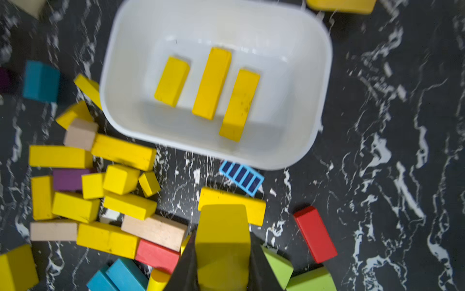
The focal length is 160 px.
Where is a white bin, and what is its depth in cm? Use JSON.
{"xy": [118, 63], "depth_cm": 19.7}
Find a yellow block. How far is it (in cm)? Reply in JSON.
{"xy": [223, 221], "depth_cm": 8.4}
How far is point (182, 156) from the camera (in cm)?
24.3
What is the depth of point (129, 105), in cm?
21.6
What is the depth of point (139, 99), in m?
0.23
